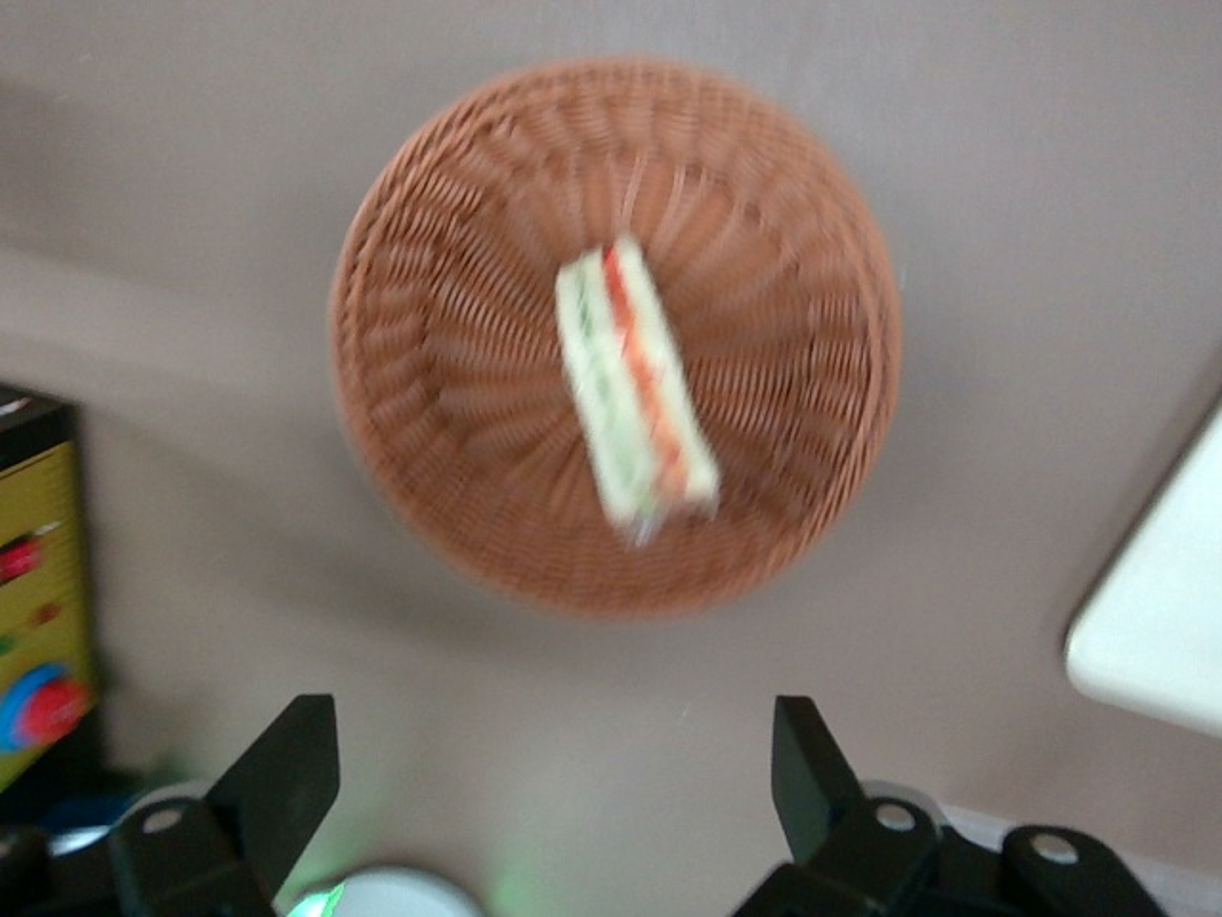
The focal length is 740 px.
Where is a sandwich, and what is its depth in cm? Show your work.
Position in the image: (636, 392)
Endpoints: (578, 410), (682, 373)
Size in pixels = sqrt((682 - 578)^2 + (410 - 373)^2) = 110 px
True size: about 5.1 cm
Depth = focal length * true size / size in pixels = 740 * 5.1 / 110 = 34.3 cm
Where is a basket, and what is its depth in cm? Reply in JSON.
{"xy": [440, 384], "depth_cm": 44.0}
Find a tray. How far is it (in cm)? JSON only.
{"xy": [1163, 629], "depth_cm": 46.3}
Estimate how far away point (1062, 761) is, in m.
0.516
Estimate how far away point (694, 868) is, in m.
0.595
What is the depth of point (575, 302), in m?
0.378
